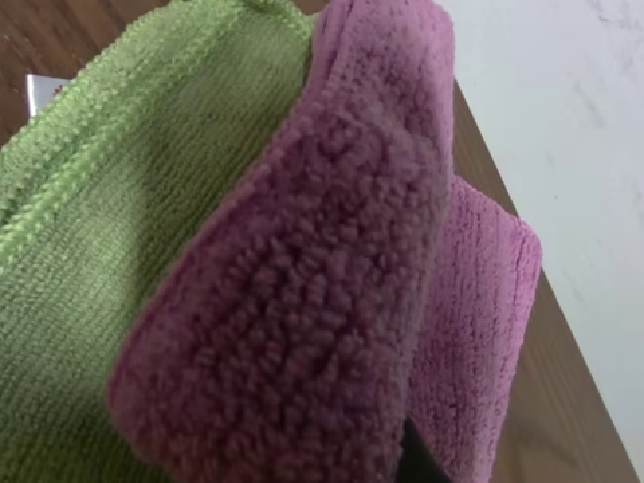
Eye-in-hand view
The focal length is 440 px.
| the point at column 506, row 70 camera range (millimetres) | 241 |
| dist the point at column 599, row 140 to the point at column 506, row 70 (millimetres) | 68 |
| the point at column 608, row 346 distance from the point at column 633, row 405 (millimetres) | 74 |
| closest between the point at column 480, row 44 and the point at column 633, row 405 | point at column 480, row 44 |
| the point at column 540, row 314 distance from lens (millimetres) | 274 |
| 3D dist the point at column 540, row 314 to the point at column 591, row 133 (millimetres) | 116 |
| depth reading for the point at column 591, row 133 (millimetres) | 242 |
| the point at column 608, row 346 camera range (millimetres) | 319 |
